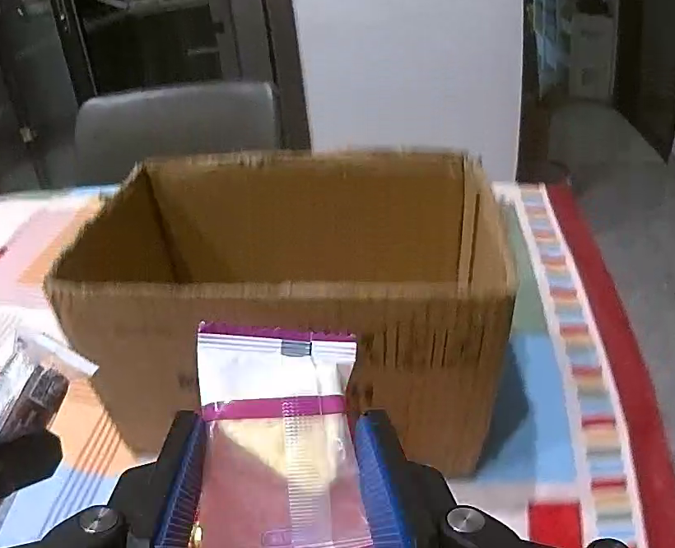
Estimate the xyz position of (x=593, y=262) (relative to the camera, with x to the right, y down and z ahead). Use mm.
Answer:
(257, -12, 461)

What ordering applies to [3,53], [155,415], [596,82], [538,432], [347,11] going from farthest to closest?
[596,82]
[3,53]
[347,11]
[538,432]
[155,415]

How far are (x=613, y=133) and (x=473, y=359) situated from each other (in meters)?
3.022

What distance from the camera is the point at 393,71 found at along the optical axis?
1.283 meters

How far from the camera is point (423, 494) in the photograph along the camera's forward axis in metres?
0.090

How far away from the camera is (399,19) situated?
1.192 metres

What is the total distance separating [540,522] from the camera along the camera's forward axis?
26.7 centimetres

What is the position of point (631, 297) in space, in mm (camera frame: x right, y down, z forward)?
(997, 71, 1506)

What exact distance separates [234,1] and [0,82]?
956 mm

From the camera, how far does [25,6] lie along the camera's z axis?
132.3 cm

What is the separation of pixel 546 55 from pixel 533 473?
3.754 metres

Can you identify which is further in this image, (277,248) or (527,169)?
(527,169)

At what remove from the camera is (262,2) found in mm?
1271

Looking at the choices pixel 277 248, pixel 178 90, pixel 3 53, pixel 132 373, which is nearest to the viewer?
pixel 132 373

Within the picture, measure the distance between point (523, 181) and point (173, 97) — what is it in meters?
1.311

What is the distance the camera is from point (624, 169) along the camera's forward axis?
89.17 inches

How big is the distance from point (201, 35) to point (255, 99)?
9.637ft

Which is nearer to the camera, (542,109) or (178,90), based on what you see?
(178,90)

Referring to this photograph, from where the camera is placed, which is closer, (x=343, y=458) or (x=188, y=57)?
(x=343, y=458)

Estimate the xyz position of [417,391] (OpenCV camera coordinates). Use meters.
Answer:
(0.040, 0.057, 0.242)

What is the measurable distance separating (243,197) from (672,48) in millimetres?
2871

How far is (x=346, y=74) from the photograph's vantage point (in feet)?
4.281

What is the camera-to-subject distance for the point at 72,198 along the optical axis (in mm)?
673
